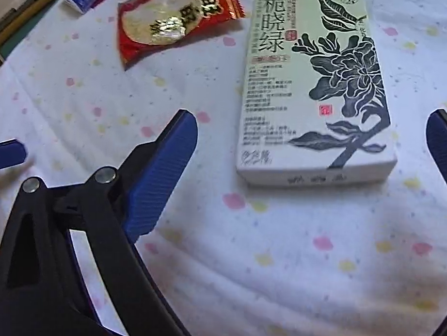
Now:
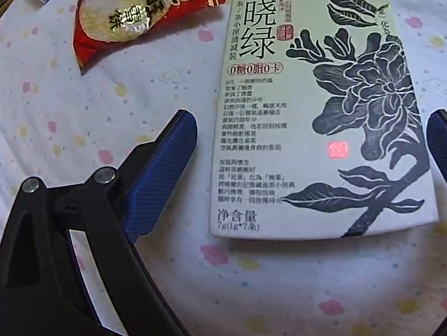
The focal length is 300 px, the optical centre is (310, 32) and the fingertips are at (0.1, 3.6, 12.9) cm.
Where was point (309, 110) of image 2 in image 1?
[307, 85]
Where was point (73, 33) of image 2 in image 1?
[117, 38]
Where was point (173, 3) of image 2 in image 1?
[204, 16]
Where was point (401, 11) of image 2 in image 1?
[381, 23]
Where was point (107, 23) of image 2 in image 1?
[148, 30]
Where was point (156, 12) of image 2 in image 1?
[190, 23]
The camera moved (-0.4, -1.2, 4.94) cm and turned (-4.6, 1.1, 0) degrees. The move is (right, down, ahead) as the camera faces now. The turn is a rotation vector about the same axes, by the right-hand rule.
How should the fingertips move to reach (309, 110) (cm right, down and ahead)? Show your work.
In image 1: (307, 85)
Lens distortion: small
With the camera's turn undone = (307, 85) rotated by (4.6, -1.1, 0) degrees = (301, 60)
Parallax in y = 60 - 110 = -50 px
Pixels from centre = 60 - 32 = 28 px
Depth = (focal length * move down - pixels from centre * move ahead) / parallax = (300 * (-1.2) - 28 * 4.94) / (-50) = (-360 - 138.32) / (-50) = -498.32 / (-50) = 10.0 cm
Right of the camera = (x - centre x) * depth / focal length = (309 - 310) * 10.0 / 300 = 0.0 cm
Down from the camera = (y - centre y) * depth / focal length = (110 - 32) * 10.0 / 300 = 2.6 cm
Offset = (right, down, depth) - fingertips = (0.0, 2.6, 10.0) - (0.1, 3.6, 12.9) = (-0.1, -1.0, -2.9) cm
Is that point where the fingertips would close? maybe
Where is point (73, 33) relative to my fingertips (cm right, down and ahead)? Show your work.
In image 1: (117, 38)
Lens distortion: too large to triangulate
Depth by eye: about 14.4 cm
Right of the camera: about -14.8 cm
Down from the camera: about 0.0 cm
Offset = (right, down, depth) - fingertips = (-14.8, 0.0, 14.4) - (0.1, 3.6, 12.9) = (-14.9, -3.6, 1.5) cm
Is that point where the fingertips would close? no
